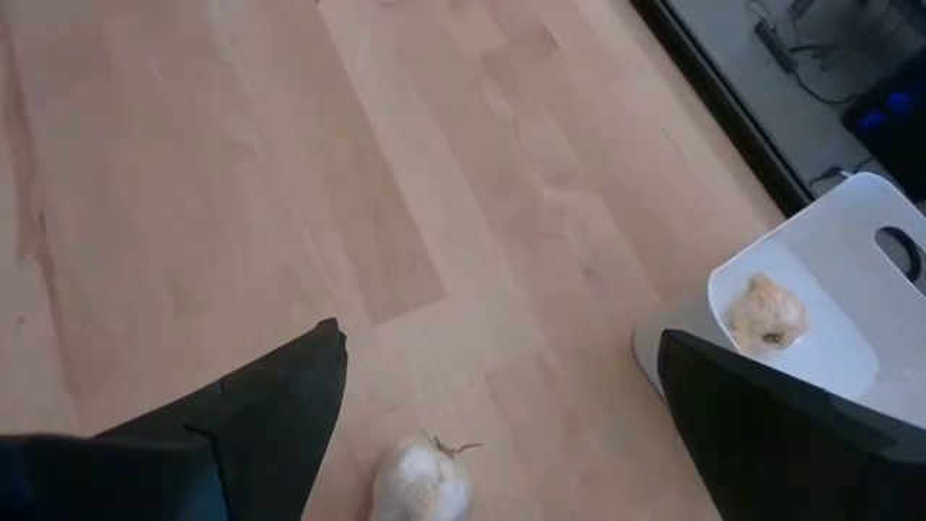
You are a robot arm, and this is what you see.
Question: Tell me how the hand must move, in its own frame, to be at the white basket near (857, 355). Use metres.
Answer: right by 0.272 m / down by 0.124 m / forward by 0.197 m

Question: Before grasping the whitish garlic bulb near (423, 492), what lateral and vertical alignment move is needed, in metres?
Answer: left by 0.029 m / down by 0.109 m

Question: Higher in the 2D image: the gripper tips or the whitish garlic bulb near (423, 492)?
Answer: the gripper tips

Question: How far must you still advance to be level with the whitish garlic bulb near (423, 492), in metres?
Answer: 0.060 m

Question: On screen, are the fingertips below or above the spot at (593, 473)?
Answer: above

